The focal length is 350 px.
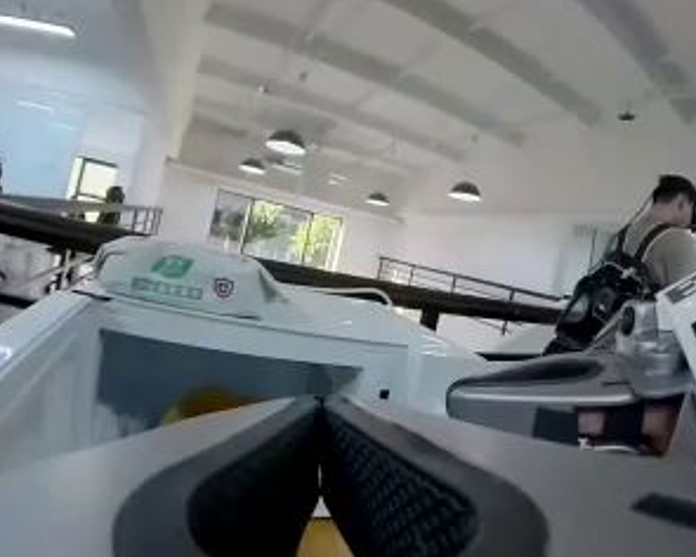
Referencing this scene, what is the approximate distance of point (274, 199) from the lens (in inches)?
215.78

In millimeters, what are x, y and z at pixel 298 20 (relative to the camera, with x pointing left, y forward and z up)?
(548, 3498, 3039)

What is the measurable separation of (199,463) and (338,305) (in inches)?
18.46

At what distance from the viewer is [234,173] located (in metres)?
5.264

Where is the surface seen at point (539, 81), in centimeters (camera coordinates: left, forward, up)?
(-245.7, 379.0, 238.5)

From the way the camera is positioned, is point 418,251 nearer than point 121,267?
No

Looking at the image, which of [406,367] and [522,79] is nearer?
[406,367]

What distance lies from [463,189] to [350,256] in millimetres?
2145

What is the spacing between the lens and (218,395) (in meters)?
0.500

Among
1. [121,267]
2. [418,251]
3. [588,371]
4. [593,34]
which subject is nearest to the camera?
[588,371]

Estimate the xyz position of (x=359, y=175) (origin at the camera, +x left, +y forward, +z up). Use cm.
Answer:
(-21.5, 585.6, 173.4)

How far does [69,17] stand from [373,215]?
17.269 ft

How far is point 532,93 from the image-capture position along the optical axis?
414.6cm

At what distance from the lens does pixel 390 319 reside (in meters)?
0.527

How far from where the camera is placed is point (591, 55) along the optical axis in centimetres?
310.1

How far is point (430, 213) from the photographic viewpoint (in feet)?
19.814

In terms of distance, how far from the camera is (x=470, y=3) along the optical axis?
2846 millimetres

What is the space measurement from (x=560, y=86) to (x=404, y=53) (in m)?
2.111

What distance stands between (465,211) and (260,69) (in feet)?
13.239

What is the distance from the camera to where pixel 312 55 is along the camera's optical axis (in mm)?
3959

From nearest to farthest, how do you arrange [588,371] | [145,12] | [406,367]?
[588,371] → [406,367] → [145,12]

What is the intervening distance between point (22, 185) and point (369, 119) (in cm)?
506.7

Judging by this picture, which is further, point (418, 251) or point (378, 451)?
point (418, 251)
